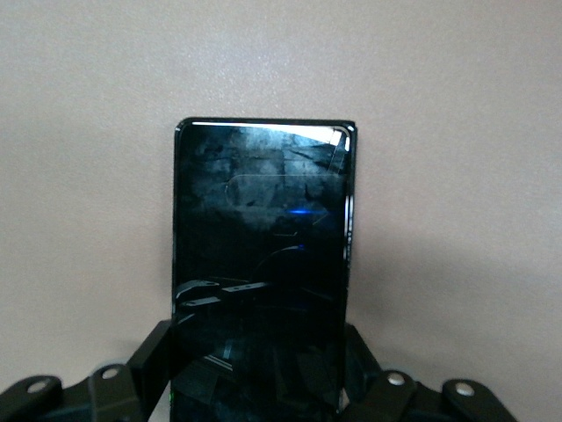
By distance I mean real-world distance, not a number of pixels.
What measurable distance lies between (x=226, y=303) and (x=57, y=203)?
8.8 cm

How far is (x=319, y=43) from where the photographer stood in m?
0.14

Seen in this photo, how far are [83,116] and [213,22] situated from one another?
69 mm

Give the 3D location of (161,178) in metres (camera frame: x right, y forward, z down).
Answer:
(-0.053, 0.146, -0.014)

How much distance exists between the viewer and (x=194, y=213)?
0.444ft

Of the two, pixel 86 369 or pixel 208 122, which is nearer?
pixel 208 122

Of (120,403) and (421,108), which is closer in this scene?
(120,403)

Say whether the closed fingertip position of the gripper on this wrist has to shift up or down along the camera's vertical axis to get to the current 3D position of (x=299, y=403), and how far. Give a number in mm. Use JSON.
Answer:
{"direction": "down", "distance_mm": 18}

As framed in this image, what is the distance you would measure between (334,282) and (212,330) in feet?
0.17

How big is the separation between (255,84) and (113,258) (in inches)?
3.84

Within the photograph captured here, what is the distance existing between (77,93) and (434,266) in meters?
0.17

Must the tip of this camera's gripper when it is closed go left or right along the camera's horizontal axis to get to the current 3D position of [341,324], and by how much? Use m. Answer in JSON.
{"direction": "right", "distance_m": 0.034}

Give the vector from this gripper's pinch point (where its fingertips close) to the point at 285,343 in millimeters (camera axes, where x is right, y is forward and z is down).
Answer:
(12, -27, -7)

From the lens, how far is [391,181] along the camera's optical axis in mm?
141

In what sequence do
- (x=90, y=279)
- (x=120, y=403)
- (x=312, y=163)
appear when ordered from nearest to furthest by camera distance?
(x=120, y=403), (x=312, y=163), (x=90, y=279)

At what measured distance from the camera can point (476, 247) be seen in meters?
0.14

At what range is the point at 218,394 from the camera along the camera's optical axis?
13.9 centimetres

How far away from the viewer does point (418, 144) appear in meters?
0.14

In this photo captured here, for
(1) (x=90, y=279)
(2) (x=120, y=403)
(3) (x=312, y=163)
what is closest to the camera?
(2) (x=120, y=403)

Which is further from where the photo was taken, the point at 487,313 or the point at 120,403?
the point at 487,313

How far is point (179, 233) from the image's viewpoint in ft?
0.45

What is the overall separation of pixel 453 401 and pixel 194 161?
0.12 m

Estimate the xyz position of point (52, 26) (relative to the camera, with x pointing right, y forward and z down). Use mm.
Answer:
(-98, 143, -79)

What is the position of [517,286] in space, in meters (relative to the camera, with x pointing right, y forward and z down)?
(0.099, 0.142, 0.031)

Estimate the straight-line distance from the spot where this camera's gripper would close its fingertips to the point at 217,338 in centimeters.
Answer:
3.1

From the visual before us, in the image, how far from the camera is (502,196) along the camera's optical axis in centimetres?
13.9

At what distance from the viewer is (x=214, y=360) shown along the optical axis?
0.456ft
